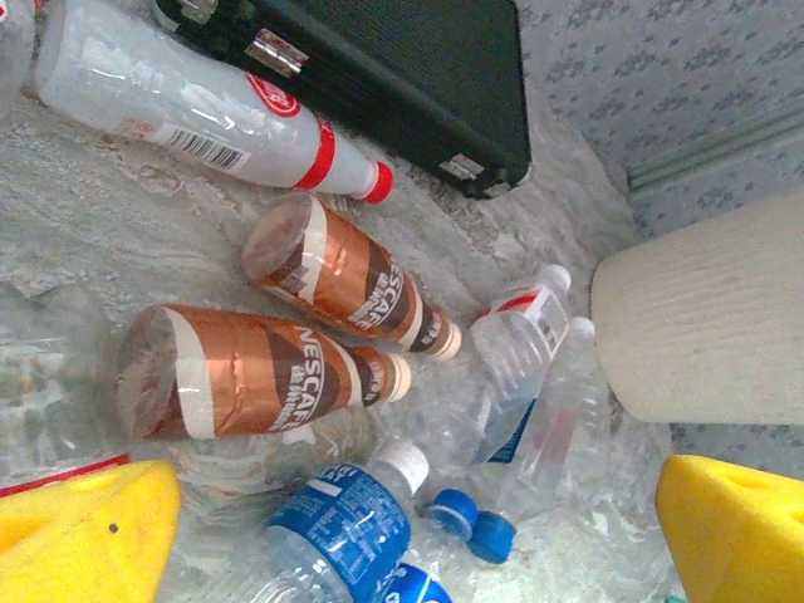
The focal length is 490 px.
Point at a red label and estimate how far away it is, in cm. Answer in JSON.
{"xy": [274, 97], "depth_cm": 26.7}
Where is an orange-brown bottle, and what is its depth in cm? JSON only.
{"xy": [205, 373], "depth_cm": 19.4}
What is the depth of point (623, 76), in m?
0.628
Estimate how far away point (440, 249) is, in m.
0.417
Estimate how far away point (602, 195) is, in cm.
69.7
